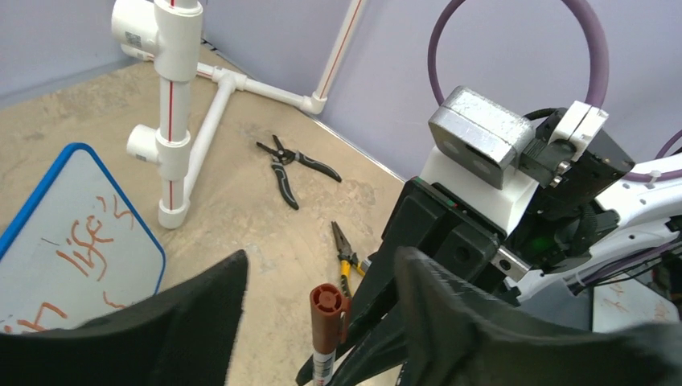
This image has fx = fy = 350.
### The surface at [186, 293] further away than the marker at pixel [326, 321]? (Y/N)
N.

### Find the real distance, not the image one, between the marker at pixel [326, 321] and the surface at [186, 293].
About 5.5 centimeters.

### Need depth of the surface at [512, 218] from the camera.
About 17.8 centimeters.

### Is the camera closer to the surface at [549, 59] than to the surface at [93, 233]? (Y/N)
N.

